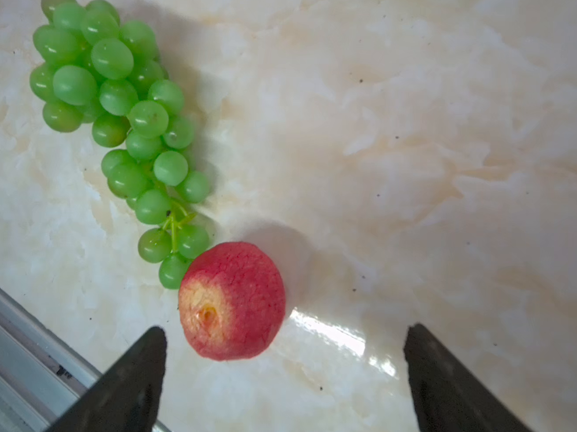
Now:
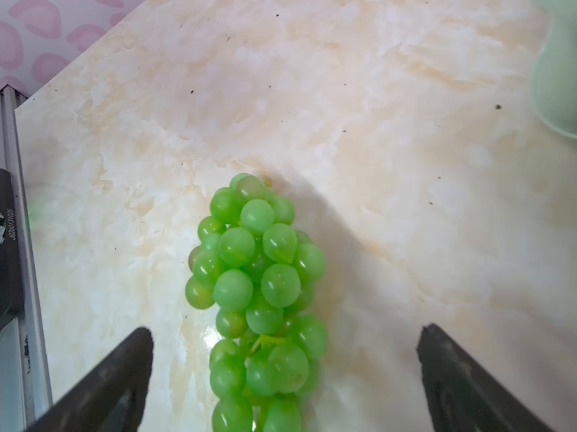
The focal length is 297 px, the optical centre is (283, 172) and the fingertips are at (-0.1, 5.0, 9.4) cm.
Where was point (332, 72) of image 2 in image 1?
out of view
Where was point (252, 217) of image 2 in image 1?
[66, 21]
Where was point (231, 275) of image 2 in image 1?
[63, 70]
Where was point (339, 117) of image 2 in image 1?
out of view
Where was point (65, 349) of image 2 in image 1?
out of view
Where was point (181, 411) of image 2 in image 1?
[113, 230]
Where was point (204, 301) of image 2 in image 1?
[66, 121]
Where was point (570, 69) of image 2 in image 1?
out of view
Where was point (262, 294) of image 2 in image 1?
[100, 74]
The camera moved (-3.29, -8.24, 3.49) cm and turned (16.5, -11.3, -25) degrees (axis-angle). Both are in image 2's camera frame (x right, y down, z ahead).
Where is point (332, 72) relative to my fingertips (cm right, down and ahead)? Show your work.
Same point in image 1: out of view, so can't triangulate
Depth ≈ 26.1 cm
Right of the camera ≈ 4.3 cm
Down from the camera ≈ -8.2 cm
From the fingertips = (right, down, depth) - fingertips = (4.3, -8.2, 26.1) - (-0.1, 5.0, 9.4) = (4.4, -13.2, 16.7) cm
Is that point where the fingertips would close? no
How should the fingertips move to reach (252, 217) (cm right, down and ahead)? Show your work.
Same point in image 1: (66, 21)
Lens distortion: small
Without the rotation = (66, 21) rotated by (-16.5, 11.3, 25) degrees = (211, 74)
Shift in y = 74 - 217 = -143 px
Pixels from centre = 74 - 172 = -98 px
Depth = (focal length × move down - pixels from centre × move ahead) / shift = (297 × (-8.24) - (-98) × 3.49) / (-143) = (-2447.28 - (-342.02)) / (-143) = -2105.26 / (-143) = 14.7 cm
Right of the camera = (x - centre x) × depth / focal length = (252 - 283) × 14.7 / 297 = -1.5 cm
Down from the camera = (y - centre y) × depth / focal length = (217 - 172) × 14.7 / 297 = 2.2 cm
From the fingertips = (right, down, depth) - fingertips = (-1.5, 2.2, 14.7) - (-0.1, 5.0, 9.4) = (-1.4, -2.8, 5.3) cm
Is that point where the fingertips would close? no
